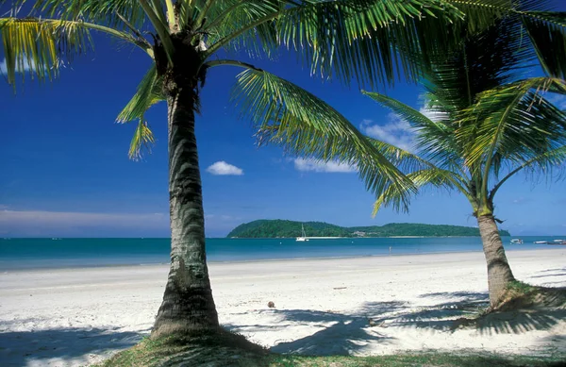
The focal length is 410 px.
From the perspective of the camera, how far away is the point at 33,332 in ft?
21.4

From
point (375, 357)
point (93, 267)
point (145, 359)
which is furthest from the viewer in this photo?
point (93, 267)

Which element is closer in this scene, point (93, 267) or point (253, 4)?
point (253, 4)

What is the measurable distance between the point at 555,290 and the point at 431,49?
4.64 meters

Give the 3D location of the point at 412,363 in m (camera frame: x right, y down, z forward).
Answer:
(1.09, 1.52, 3.42)

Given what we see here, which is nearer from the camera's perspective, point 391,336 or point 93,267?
point 391,336

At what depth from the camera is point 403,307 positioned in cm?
893

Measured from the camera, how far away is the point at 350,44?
406cm

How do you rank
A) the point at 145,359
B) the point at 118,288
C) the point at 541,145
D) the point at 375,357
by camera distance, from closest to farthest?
1. the point at 145,359
2. the point at 375,357
3. the point at 541,145
4. the point at 118,288

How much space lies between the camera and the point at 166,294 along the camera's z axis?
370 centimetres

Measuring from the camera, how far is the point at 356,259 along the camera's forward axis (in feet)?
116

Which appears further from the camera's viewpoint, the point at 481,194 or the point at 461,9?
the point at 481,194

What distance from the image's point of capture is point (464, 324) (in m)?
5.98

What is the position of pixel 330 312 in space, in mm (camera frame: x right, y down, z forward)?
(949, 2576, 8102)

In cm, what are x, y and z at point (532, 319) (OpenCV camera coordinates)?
(344, 187, 560)

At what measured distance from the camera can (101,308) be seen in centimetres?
979

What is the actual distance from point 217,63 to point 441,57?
8.89 ft

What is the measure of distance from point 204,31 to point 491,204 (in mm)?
5725

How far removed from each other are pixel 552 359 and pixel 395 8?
3510mm

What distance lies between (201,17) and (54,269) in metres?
26.4

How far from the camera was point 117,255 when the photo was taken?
153 feet

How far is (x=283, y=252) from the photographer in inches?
2240

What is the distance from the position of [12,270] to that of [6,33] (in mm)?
25174
